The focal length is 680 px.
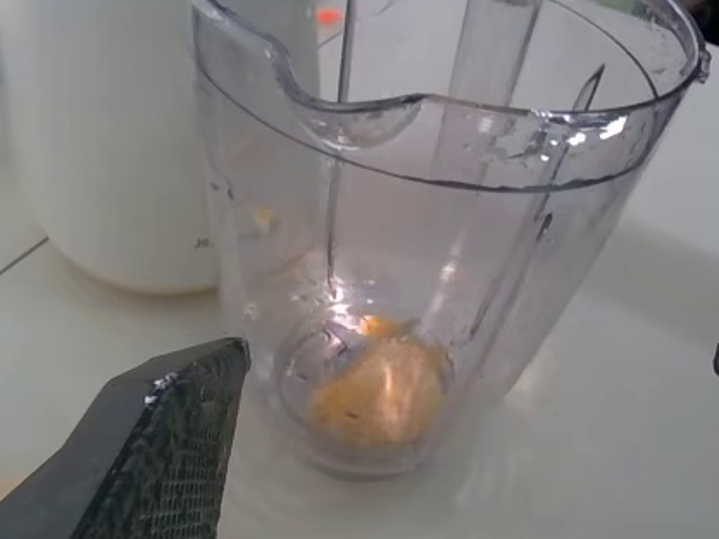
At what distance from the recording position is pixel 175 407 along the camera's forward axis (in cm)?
7.4

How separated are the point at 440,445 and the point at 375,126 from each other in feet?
0.581

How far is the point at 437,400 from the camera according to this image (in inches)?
8.62

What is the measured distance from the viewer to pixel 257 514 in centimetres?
25.1

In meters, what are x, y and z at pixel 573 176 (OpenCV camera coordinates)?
(0.043, -0.019, 0.133)

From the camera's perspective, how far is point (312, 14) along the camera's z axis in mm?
218

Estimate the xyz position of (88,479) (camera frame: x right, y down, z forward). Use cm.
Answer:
(-2.4, 1.9, 6.2)

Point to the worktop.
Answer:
(645, 460)

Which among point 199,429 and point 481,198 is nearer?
point 199,429

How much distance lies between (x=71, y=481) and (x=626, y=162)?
120 mm

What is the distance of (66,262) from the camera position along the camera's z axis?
1.059 feet

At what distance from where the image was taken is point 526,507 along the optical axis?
265 mm

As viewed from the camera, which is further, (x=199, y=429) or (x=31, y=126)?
(x=31, y=126)

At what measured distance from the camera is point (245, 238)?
17.1 centimetres

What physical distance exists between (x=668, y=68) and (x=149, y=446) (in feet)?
0.516

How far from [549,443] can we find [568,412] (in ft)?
0.069

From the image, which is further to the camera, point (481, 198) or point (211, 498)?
point (481, 198)

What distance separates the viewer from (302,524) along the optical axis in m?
0.250
